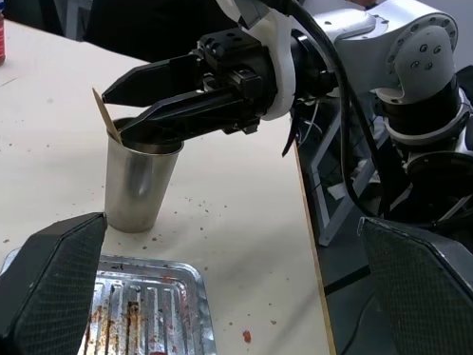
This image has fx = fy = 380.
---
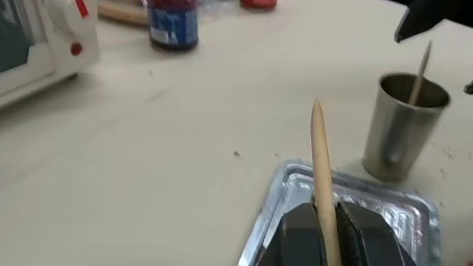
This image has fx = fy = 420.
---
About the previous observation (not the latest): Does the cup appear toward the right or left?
left
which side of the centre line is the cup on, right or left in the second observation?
right
